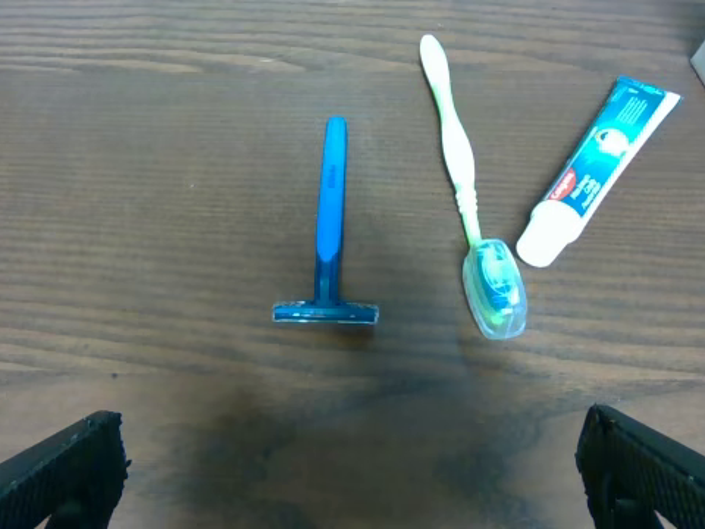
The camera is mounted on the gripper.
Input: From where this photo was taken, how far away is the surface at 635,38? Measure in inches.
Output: 11.5 in
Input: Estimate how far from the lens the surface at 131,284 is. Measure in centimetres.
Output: 20.7 cm
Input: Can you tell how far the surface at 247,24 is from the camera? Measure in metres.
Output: 0.299 m
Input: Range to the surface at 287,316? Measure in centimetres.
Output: 19.7 cm
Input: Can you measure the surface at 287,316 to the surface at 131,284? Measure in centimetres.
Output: 7.2 cm
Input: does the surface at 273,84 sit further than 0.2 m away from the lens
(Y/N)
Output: Y
